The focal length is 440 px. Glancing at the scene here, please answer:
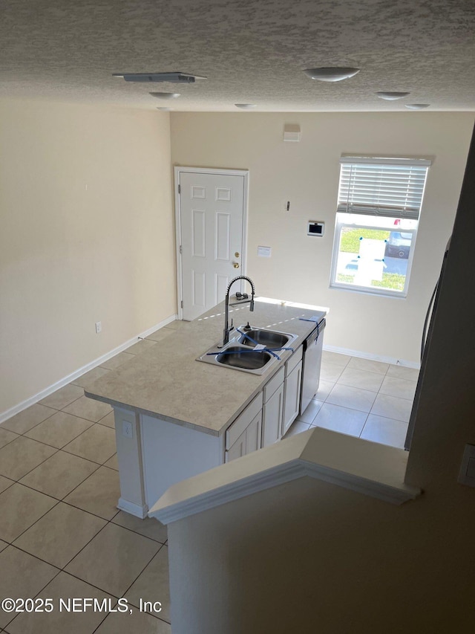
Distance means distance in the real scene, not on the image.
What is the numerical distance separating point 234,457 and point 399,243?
3.30 m

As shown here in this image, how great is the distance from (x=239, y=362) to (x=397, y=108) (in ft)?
7.80

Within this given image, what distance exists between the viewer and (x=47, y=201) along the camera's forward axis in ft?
13.4

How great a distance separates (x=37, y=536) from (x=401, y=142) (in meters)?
4.75

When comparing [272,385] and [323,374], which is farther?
[323,374]

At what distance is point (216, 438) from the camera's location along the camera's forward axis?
259 centimetres

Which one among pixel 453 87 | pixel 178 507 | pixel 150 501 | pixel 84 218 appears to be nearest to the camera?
pixel 178 507

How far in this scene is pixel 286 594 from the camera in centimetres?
143

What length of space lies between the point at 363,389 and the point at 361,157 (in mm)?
2498

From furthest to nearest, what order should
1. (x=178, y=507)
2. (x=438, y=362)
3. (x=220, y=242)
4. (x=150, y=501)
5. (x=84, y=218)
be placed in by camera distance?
(x=220, y=242) > (x=84, y=218) > (x=150, y=501) > (x=178, y=507) > (x=438, y=362)

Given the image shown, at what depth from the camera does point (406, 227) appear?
4855 mm

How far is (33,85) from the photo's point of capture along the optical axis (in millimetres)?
2432

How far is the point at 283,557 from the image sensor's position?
1380 mm

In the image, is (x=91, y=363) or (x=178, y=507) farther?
(x=91, y=363)

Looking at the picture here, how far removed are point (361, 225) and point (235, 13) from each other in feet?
14.9

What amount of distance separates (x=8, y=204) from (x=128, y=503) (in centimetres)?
260

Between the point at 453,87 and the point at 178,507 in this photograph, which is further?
the point at 453,87

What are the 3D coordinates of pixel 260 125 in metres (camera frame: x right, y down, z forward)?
(0.26, -2.24, 5.18)

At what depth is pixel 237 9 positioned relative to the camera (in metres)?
0.73

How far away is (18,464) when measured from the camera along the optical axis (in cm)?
349

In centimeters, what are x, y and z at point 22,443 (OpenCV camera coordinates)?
(-181, 106, 373)

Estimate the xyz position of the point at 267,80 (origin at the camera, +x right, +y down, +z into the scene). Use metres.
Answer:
(0.12, -0.93, 1.74)

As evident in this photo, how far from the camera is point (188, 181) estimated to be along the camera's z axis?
5.75 metres
